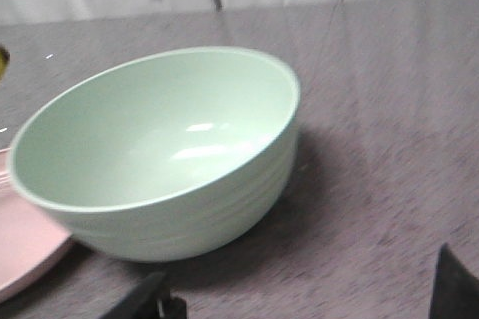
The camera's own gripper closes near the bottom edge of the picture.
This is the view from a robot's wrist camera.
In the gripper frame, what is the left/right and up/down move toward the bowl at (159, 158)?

left: 12.3 centimeters, then down: 7.0 centimeters

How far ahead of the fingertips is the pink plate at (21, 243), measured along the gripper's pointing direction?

25.2 centimeters

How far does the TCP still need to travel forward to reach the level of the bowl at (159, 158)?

30.5 centimeters

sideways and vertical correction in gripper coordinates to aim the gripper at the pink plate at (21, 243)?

left: 22.4 centimeters, then down: 12.4 centimeters

